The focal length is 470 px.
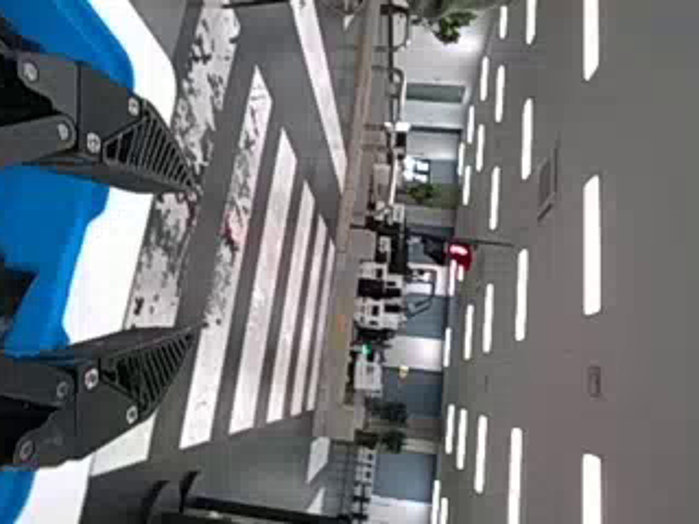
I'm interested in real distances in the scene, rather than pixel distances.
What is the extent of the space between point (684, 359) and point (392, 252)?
6.996 meters

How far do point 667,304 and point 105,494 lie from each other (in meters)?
3.229

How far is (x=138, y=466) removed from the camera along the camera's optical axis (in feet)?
6.472

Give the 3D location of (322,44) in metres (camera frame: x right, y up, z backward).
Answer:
(-0.274, 2.174, -4.690)

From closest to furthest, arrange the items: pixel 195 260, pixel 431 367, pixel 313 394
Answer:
pixel 195 260 < pixel 313 394 < pixel 431 367

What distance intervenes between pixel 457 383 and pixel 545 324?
6438 mm

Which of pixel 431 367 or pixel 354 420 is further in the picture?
pixel 431 367

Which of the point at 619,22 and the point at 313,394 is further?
the point at 313,394

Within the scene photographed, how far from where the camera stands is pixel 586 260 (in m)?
4.382

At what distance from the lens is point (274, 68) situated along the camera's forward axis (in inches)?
129.53

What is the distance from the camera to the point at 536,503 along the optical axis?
505.5 cm

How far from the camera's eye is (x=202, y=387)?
101.07 inches

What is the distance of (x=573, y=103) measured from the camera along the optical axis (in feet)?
16.672

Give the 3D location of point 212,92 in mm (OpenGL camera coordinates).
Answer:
(-689, 855, -2366)

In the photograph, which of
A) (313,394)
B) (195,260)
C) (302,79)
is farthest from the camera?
(313,394)

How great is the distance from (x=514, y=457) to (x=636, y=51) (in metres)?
4.823

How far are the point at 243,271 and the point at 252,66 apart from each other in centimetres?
128.0

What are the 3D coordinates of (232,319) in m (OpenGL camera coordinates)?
(-0.732, -0.363, -2.956)

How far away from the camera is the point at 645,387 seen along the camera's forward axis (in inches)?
123.87

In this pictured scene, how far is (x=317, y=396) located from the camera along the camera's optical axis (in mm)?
6439

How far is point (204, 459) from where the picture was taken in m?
2.673

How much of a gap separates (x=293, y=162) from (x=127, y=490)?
9.230 feet
